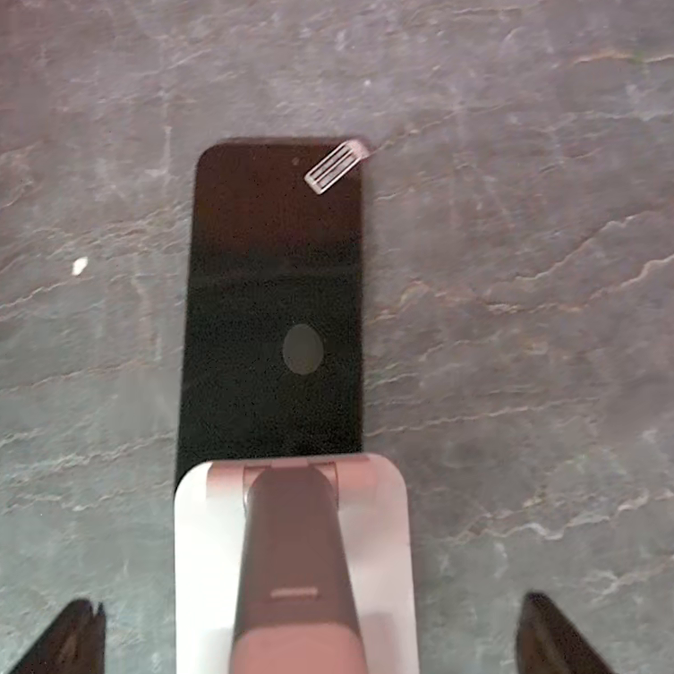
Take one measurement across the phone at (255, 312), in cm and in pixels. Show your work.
Physical span ≈ 7.1 cm
Edge pixels: (185, 312), (361, 312)
Apparent span = 361 − 185 = 176 px
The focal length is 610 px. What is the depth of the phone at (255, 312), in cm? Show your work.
Depth = focal length × physical span ÷ apparent span = 610 × 7.1 ÷ 176 = 24.6 cm
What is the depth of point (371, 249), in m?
0.26
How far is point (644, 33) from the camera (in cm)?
28.7
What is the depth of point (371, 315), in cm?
25.2
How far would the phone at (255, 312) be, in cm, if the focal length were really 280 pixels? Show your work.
Depth = focal length × physical span ÷ apparent span = 280 × 7.1 ÷ 176 = 11.3 cm
